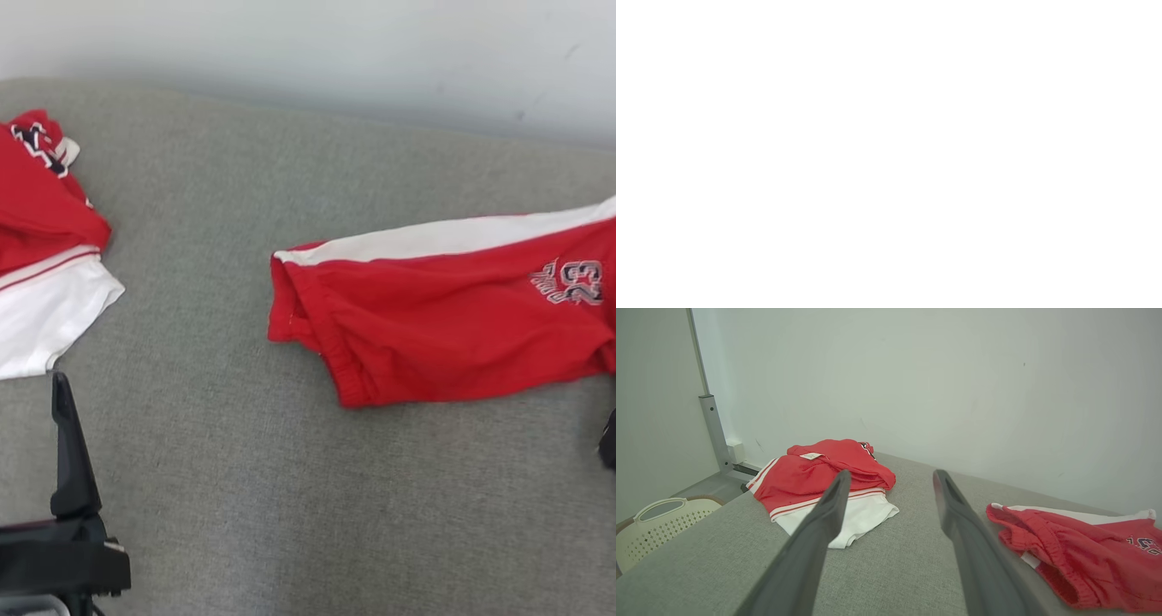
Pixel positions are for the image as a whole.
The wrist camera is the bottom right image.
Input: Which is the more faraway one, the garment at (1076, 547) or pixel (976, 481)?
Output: Pixel (976, 481).
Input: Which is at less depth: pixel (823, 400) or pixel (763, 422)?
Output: Pixel (823, 400).
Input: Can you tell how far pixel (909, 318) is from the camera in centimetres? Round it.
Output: 51 cm.
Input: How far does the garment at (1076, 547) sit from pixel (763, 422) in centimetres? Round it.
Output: 94 cm.
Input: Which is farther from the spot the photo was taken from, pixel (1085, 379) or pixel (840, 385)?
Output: Pixel (840, 385).
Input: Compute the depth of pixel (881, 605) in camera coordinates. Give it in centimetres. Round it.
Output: 20 cm.
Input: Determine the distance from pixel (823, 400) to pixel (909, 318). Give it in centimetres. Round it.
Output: 35 cm.
